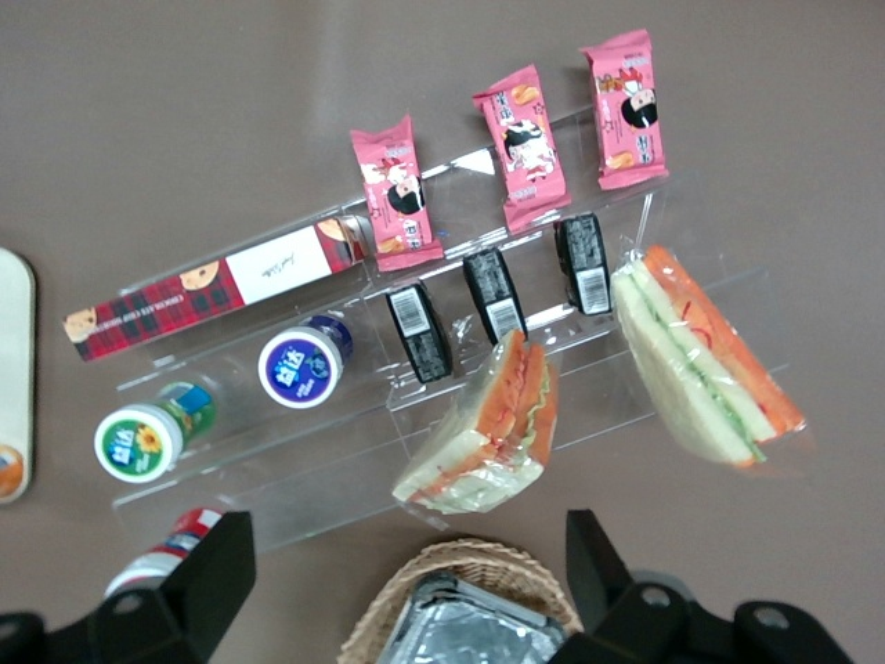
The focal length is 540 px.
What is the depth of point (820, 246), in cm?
52.1
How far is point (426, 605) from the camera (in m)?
0.497
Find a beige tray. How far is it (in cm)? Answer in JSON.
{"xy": [11, 353], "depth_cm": 53.7}
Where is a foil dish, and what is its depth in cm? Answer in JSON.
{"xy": [477, 630], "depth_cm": 50.2}
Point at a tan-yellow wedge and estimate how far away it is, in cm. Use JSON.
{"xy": [483, 436], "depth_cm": 28.8}
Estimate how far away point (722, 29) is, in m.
0.488
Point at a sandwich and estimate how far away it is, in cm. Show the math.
Position in the image: (705, 364)
Edge pixels: (615, 271), (765, 460)
Size in the image = √((765 - 615)² + (460 - 271)²) = 241 px
Real size ≈ 14.8 cm
Distance = focal length × real size / size in the image = 540 × 14.8 / 241 = 33.2 cm
